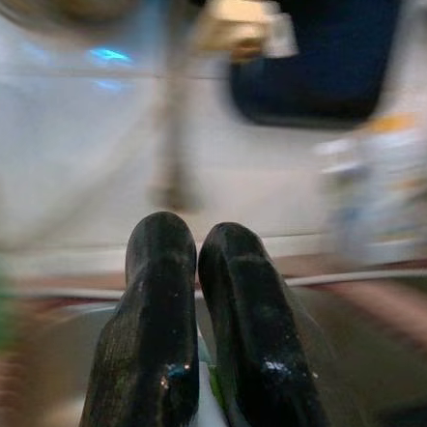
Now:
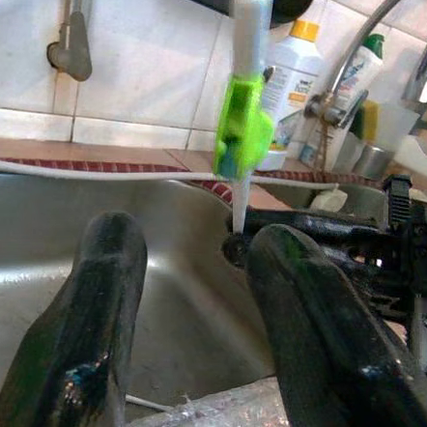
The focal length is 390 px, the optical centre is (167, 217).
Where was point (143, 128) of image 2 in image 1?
hidden
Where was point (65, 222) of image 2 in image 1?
hidden
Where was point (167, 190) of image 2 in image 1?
hidden
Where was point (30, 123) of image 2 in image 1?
hidden
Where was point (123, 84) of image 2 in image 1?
[228, 208]
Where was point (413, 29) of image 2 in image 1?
out of view
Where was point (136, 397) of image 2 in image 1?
out of view
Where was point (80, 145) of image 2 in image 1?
hidden
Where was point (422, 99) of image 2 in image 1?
out of view
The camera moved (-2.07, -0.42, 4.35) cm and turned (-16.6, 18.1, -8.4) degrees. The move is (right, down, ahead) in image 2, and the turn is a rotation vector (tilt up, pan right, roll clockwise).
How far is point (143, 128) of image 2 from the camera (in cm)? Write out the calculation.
Match in image 1: hidden, so can't triangulate
Depth: about 58.1 cm
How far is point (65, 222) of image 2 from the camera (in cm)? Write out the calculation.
Match in image 1: hidden, so can't triangulate
Depth: about 48.4 cm
